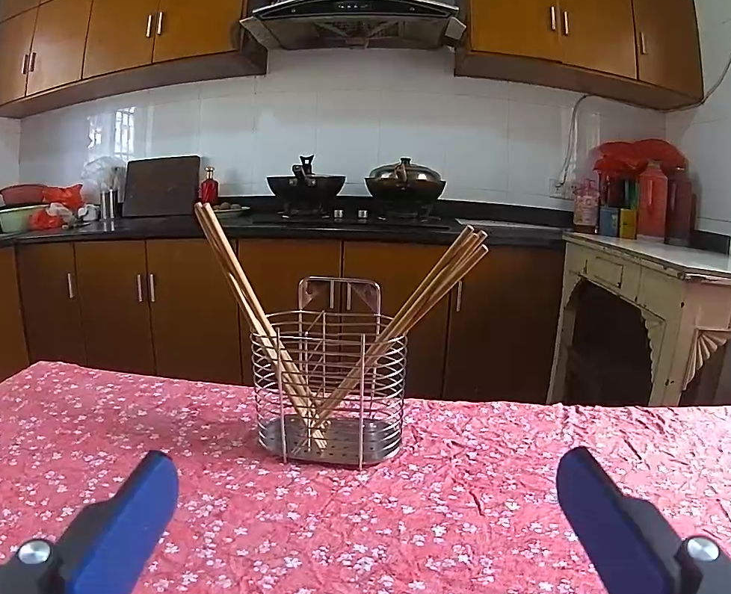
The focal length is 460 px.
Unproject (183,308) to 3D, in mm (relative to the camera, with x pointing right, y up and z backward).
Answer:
(-683, -35, -1636)

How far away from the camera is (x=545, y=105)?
1925 millimetres

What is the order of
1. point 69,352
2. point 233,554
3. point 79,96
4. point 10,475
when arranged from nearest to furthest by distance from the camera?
point 233,554
point 10,475
point 69,352
point 79,96

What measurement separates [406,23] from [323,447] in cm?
171.4

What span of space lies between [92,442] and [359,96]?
1917 millimetres

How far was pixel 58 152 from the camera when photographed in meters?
2.103

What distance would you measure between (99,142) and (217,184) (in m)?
0.790

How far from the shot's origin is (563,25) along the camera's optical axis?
4.917ft

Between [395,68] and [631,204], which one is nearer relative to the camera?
[631,204]

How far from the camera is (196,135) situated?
80.82 inches

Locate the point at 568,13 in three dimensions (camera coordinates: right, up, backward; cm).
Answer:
(81.8, 117.7, -148.4)

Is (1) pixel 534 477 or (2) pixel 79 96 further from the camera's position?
(2) pixel 79 96

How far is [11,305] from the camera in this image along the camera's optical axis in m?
1.631

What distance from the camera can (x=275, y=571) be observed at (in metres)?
0.279

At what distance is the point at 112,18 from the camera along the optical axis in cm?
158.7

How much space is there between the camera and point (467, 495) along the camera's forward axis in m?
0.380

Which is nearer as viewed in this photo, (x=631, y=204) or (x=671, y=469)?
(x=671, y=469)

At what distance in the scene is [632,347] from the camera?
1316 mm

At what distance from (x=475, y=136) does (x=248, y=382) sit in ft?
4.777

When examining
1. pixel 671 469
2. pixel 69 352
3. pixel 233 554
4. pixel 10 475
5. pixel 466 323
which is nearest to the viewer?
pixel 233 554

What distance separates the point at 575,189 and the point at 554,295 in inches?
28.92

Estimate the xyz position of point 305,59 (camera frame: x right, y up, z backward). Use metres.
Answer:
(-0.283, 1.125, -1.953)

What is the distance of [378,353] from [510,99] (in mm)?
1932
